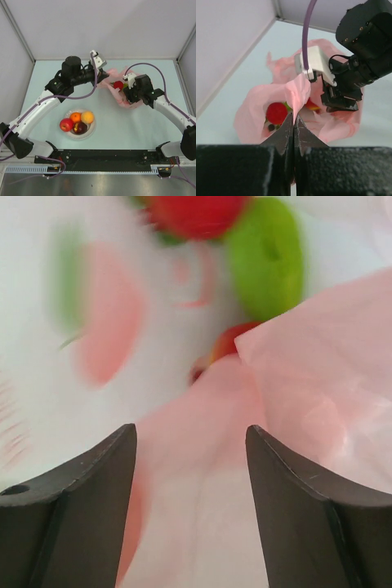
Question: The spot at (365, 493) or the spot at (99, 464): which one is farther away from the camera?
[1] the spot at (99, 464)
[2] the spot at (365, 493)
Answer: 1

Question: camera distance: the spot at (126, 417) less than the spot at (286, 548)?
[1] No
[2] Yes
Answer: 1

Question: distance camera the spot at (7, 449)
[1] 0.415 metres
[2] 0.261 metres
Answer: 2

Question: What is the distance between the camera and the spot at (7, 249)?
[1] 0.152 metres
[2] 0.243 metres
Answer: 2

